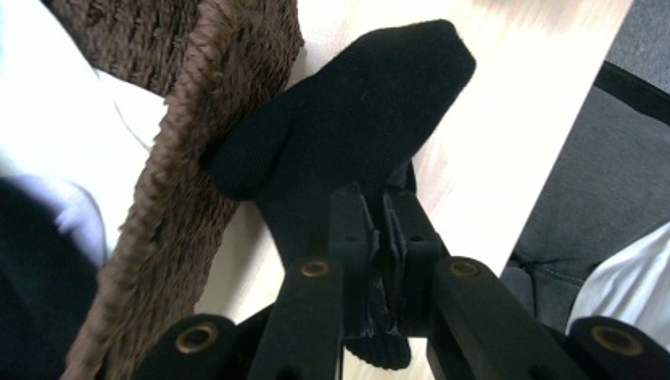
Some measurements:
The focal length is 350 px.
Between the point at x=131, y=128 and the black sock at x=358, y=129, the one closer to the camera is the black sock at x=358, y=129.
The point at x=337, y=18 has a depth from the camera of twenty-one centimetres.
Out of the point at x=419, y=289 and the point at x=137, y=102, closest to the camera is the point at x=419, y=289.
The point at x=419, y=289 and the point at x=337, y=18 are eighteen centimetres apart.
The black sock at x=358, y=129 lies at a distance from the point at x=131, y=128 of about thirteen centimetres.
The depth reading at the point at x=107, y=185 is nineteen centimetres.
